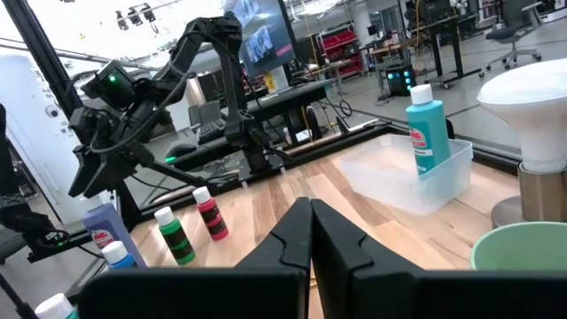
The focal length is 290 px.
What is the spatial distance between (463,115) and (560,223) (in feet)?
11.826

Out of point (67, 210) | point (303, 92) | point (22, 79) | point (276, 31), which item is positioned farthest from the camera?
point (67, 210)

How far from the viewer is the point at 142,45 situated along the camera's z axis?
13.699 ft

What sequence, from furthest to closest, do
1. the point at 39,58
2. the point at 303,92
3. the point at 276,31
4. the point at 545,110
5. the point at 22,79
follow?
1. the point at 22,79
2. the point at 303,92
3. the point at 276,31
4. the point at 39,58
5. the point at 545,110

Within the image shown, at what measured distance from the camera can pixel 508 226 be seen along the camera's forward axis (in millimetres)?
187

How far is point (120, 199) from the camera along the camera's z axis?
2.399 feet

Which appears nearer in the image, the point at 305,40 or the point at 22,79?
the point at 22,79

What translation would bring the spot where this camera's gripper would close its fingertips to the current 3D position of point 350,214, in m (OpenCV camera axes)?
(0.099, 0.069, 0.356)

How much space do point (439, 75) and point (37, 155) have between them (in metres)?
5.987

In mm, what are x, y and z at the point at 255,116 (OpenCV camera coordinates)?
(-111, -179, 1159)

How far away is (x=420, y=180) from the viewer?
0.375 meters

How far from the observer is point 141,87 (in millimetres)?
532

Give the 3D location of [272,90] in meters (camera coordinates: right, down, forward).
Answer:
(-0.056, -0.367, 1.504)

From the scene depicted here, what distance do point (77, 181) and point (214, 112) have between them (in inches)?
118.84

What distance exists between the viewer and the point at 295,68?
1424mm

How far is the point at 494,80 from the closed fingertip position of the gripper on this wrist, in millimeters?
278

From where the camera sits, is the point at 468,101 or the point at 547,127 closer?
the point at 547,127

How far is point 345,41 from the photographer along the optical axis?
498.3cm

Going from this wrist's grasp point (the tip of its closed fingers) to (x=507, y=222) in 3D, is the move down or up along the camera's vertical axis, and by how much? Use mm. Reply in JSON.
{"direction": "down", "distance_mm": 51}

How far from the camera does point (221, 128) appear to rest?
1.218 m

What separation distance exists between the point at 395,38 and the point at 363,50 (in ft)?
1.788

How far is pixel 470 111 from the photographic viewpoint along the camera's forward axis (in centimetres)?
327.6

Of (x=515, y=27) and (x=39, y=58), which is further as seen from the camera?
(x=515, y=27)

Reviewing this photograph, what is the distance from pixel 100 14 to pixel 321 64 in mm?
3380

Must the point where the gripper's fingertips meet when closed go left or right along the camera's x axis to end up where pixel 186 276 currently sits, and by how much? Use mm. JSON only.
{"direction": "left", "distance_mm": 22}

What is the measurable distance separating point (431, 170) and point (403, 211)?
8.3 cm

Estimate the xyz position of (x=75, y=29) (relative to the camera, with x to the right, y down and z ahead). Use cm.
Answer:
(-279.5, -176.8, 382.0)
